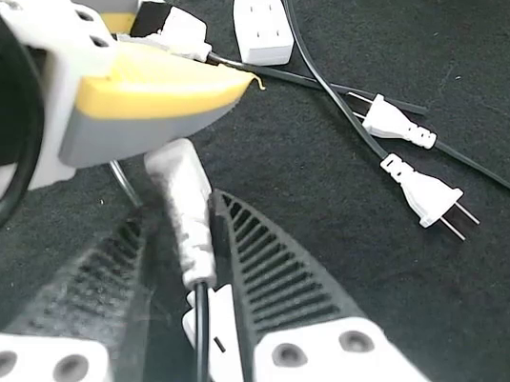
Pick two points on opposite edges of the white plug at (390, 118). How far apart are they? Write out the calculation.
True span: about 1.9 cm
Edges: (378, 136), (398, 109)
Span in pixels = sqrt((398 - 378)^2 + (136 - 109)^2) = 34 px
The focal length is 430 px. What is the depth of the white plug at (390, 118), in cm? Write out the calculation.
Distance = focal length * true span / span in pixels = 430 * 1.9 / 34 = 24.0 cm
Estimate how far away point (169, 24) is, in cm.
25.2
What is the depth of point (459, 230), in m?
0.21
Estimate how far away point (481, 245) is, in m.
0.21
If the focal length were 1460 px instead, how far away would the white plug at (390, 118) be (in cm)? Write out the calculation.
Distance = focal length * true span / span in pixels = 1460 * 1.9 / 34 = 81.6 cm
